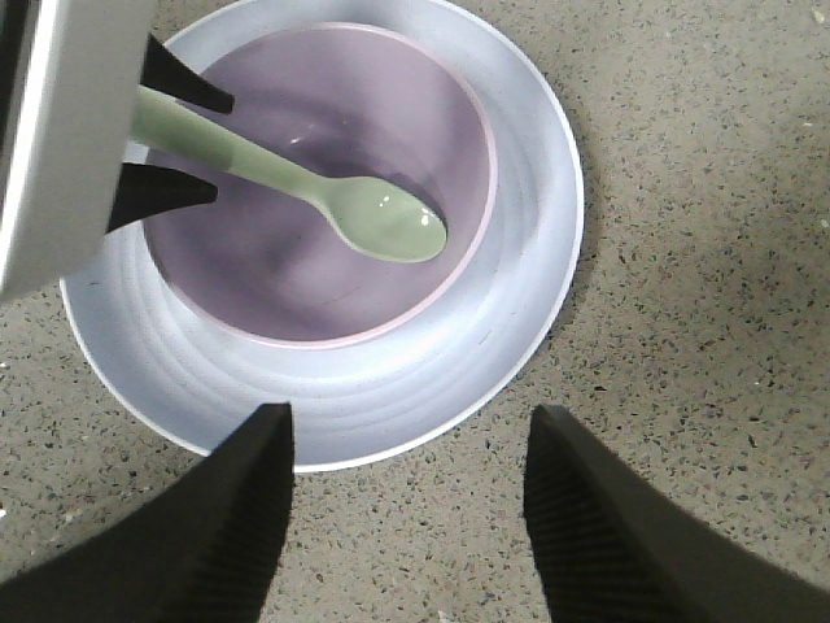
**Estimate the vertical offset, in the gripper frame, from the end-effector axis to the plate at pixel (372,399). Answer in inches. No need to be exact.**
2 in down.

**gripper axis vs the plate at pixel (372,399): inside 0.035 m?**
Nope.

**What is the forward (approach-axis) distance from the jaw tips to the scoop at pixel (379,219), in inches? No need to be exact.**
6 in.

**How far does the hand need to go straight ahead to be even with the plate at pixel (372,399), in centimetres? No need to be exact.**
11 cm.

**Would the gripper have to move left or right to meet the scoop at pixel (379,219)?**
Left.

